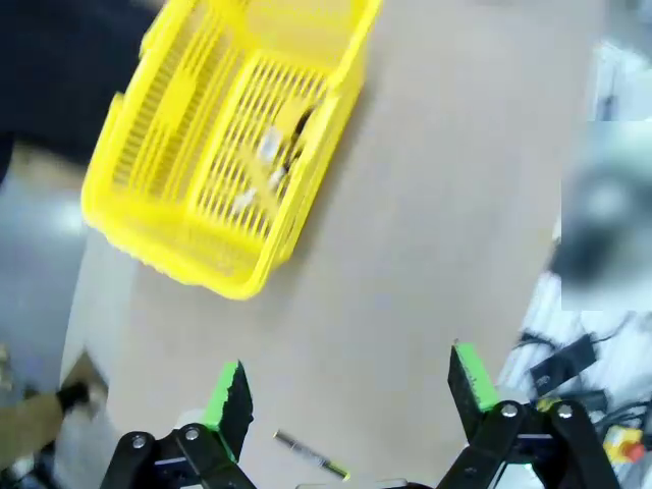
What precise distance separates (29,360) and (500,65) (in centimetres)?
270.9

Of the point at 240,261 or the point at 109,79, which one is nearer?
the point at 240,261

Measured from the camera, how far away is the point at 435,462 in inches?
18.33

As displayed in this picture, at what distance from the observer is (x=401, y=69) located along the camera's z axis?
1.629 ft

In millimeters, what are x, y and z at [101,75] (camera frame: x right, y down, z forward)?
(-386, -298, 510)

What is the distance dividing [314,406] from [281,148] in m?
0.380

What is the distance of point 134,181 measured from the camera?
43.5 centimetres

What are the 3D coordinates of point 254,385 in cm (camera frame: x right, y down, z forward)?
(-10.5, 20.8, 52.4)

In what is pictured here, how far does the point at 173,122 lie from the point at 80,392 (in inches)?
67.39

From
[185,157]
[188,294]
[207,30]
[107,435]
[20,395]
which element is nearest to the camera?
[207,30]

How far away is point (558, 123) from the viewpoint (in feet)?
1.475

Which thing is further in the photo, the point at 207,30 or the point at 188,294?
the point at 188,294

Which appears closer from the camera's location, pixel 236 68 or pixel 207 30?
pixel 207 30

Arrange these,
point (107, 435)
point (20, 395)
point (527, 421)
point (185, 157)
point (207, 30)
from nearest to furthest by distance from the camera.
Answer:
1. point (527, 421)
2. point (207, 30)
3. point (185, 157)
4. point (107, 435)
5. point (20, 395)

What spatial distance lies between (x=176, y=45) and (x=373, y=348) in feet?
1.584

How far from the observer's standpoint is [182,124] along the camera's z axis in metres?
0.470

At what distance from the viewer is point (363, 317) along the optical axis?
0.500 metres

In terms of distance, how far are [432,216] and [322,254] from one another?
161mm

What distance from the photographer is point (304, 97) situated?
0.520 metres

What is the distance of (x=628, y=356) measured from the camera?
1.749ft

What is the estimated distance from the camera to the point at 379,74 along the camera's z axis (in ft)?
1.650

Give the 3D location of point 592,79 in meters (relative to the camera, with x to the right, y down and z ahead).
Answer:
(0.430, -0.268, 0.434)

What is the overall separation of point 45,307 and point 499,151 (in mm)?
2328
